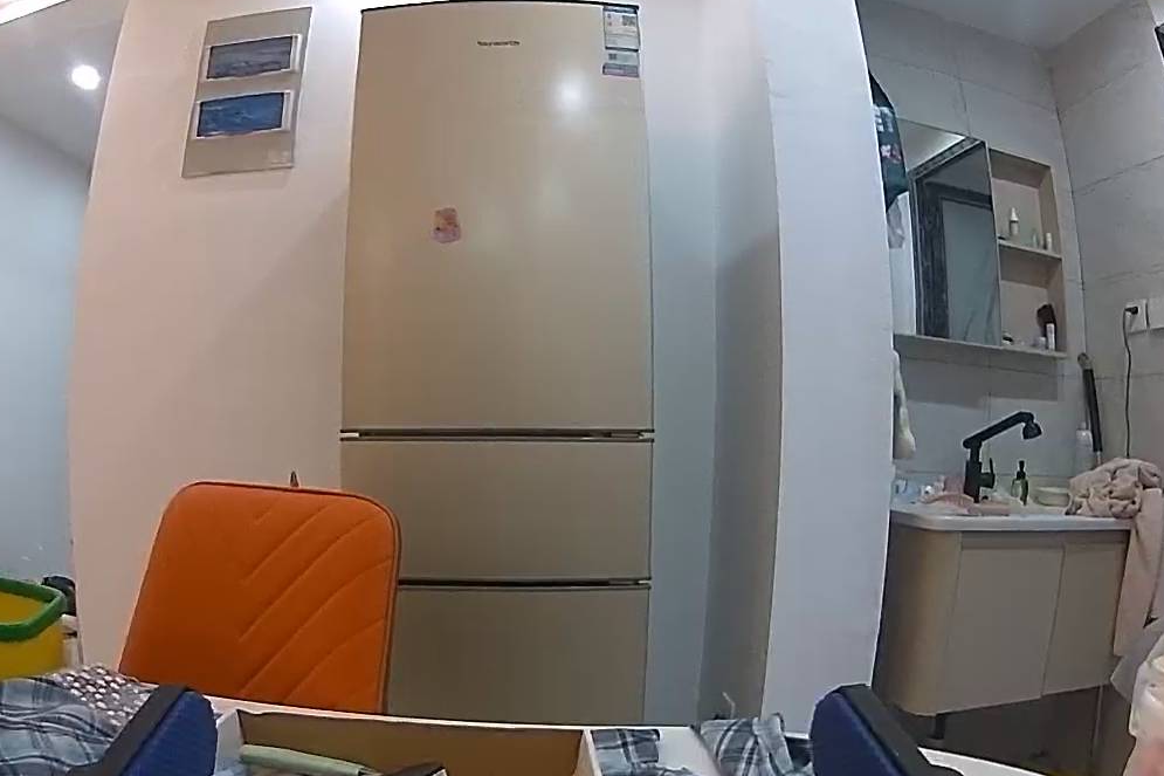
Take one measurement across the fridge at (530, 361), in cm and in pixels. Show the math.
Physical size ≈ 51.2 cm
Edge pixels: (343, 361), (651, 361)
Size in the image = 651 − 343 = 308 px
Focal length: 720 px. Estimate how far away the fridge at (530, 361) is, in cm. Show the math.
Depth = focal length × physical size ÷ size in the image = 720 × 51.2 ÷ 308 = 119.7 cm
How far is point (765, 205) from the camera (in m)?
1.29
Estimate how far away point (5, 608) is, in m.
0.51
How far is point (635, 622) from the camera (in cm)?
118.6
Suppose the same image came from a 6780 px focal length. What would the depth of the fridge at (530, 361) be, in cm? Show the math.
Depth = focal length × physical size ÷ size in the image = 6780 × 51.2 ÷ 308 = 1127.1 cm
